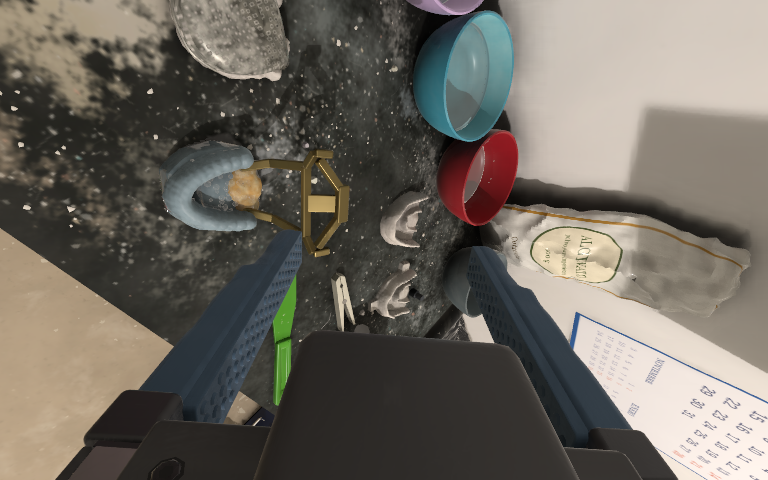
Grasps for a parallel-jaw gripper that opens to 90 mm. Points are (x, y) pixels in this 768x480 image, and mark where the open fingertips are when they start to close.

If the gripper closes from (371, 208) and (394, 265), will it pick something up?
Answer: No

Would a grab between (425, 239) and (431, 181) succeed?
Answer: No

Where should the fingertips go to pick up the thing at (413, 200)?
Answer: [[400, 250], [402, 190]]

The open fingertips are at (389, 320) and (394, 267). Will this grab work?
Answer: Yes

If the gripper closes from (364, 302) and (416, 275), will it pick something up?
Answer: Yes

